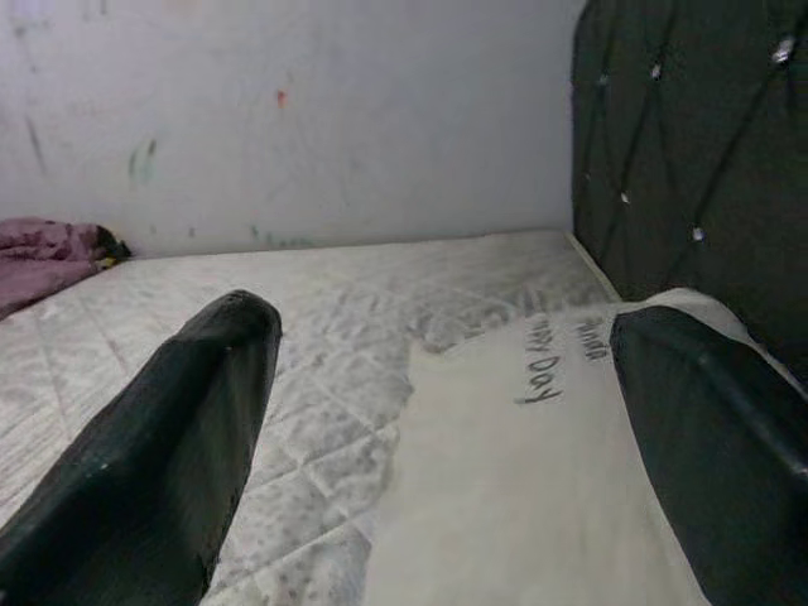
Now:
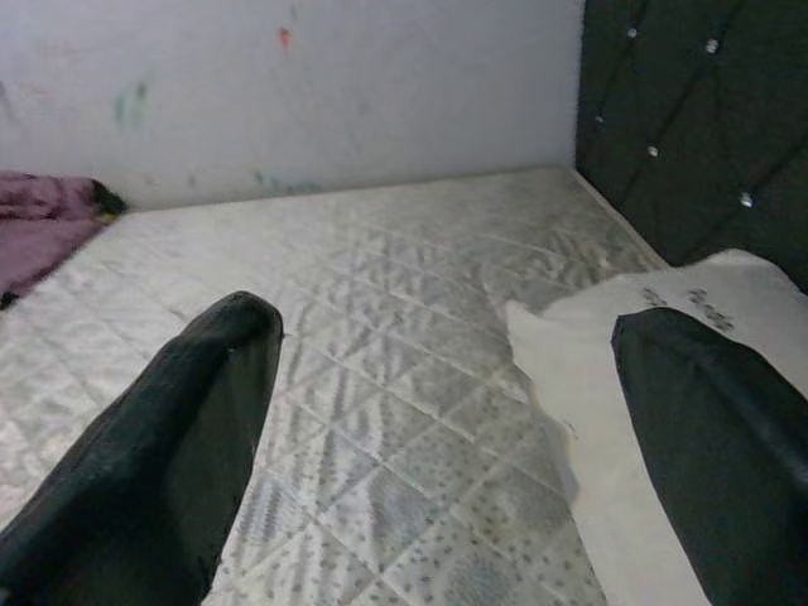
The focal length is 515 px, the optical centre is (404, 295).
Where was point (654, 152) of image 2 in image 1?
[625, 198]
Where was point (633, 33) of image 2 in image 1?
[604, 79]
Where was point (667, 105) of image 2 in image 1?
[629, 145]
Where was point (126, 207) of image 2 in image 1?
[130, 254]
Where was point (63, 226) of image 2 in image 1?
[63, 266]
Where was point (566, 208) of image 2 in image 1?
[546, 267]
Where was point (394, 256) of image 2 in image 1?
[348, 304]
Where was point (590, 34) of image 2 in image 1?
[576, 92]
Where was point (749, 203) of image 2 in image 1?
[700, 238]
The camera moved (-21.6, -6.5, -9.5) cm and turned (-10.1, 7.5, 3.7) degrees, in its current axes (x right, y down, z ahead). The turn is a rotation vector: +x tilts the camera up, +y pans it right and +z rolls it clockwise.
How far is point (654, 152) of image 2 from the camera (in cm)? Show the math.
Match in image 1: (625, 198)
Lens distortion: small
Corrected for the turn = (625, 198) rotated by (10.1, -7.5, -3.7) degrees = (548, 94)
Disparity in x = 548 - 654 = -106 px
Pixels from centre = 548 - 404 = 144 px
Depth = (focal length · move right - pixels from centre · move ahead) / disparity = (515 · (-21.6) - 144 · (-9.5)) / (-106) = (-11124 - (-1368)) / (-106) = -9756 / (-106) = 92.0 cm
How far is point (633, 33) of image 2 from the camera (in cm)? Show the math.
Match in image 1: (604, 79)
Lens distortion: small
Corrected for the turn = (604, 79) rotated by (10.1, -7.5, -3.7) degrees = (527, -37)
Disparity in x = 527 - 633 = -106 px
Pixels from centre = 527 - 404 = 123 px
Depth = (focal length · move right - pixels from centre · move ahead) / disparity = (515 · (-21.6) - 123 · (-9.5)) / (-106) = (-11124 - (-1168.5)) / (-106) = -9955.5 / (-106) = 93.9 cm
